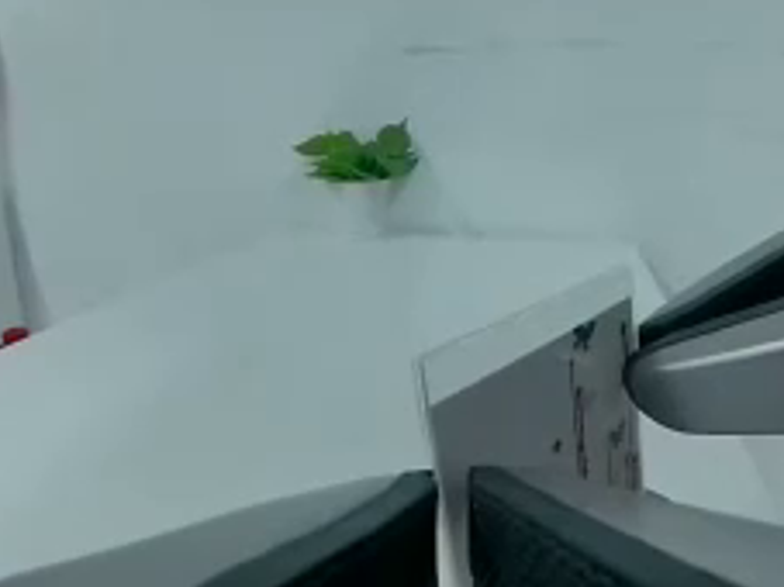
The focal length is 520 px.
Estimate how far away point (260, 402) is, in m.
0.344
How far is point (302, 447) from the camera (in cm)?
29.7
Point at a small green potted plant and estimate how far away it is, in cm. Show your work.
Position in the image: (357, 167)
Endpoints: (337, 189), (405, 125)
Size in pixels = √((405 - 337)² + (189 - 125)²) = 93 px
Actual size ≈ 15.3 cm
Distance from the camera = focal length · actual size / size in pixels = 520 · 15.3 / 93 = 85.5 cm
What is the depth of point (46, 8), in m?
0.939
